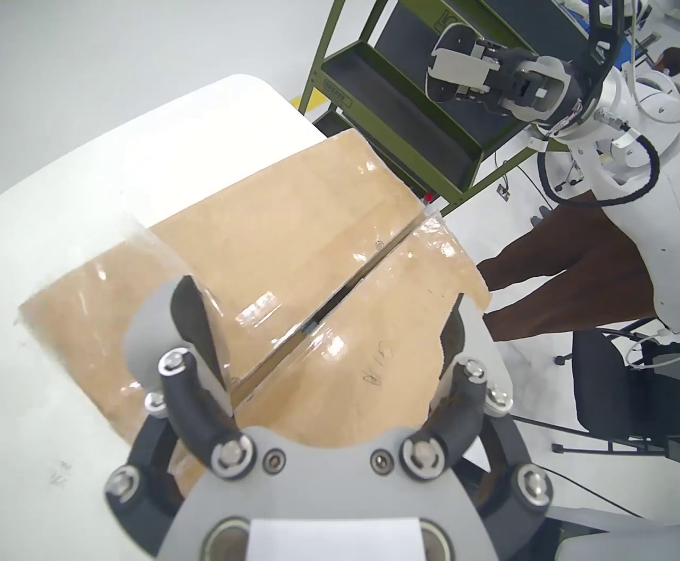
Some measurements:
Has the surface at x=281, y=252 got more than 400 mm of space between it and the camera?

no

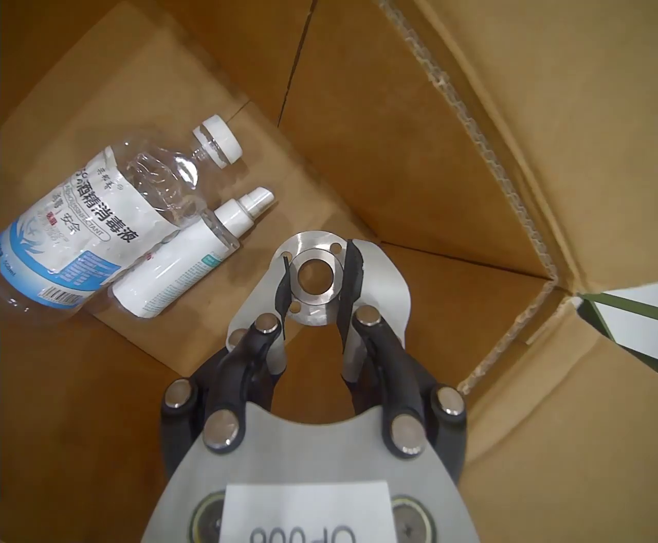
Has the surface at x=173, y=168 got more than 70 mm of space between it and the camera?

yes

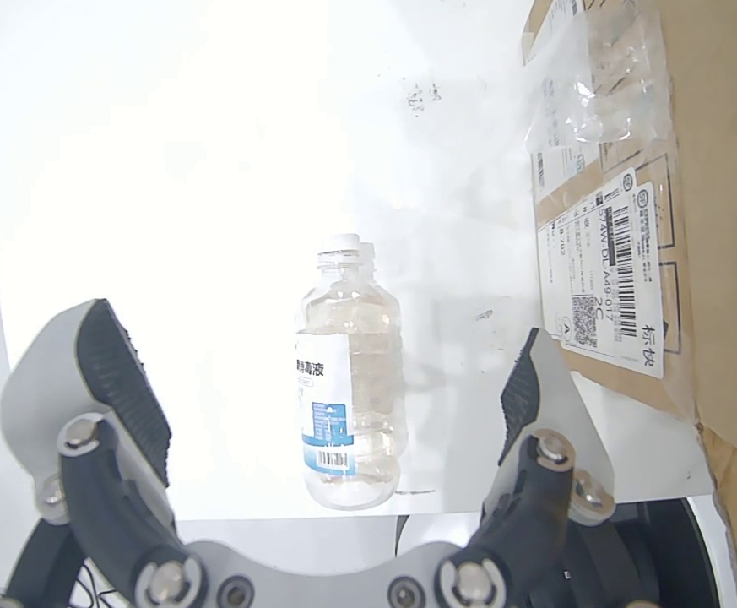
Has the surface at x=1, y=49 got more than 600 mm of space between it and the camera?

no

